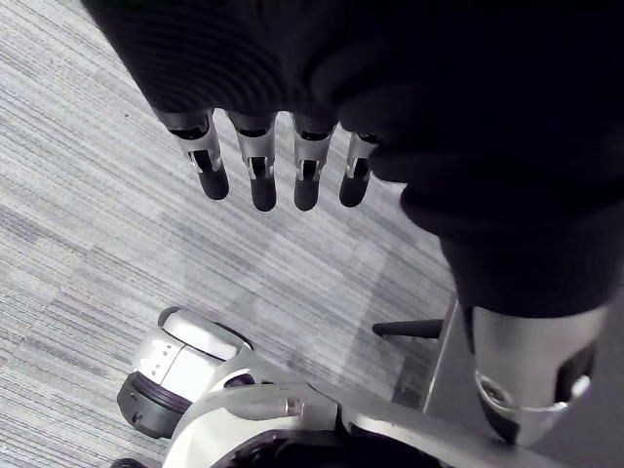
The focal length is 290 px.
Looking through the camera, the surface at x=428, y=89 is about 0.04 m away.
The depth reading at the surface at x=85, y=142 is 0.56 m.
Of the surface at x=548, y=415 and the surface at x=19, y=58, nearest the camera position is the surface at x=548, y=415.
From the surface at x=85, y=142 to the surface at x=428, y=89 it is 0.71 m.
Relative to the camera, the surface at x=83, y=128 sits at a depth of 0.56 m.
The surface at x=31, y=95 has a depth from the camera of 0.54 m.
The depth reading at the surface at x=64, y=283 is 0.51 m.
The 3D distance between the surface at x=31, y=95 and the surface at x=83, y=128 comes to 0.10 m.
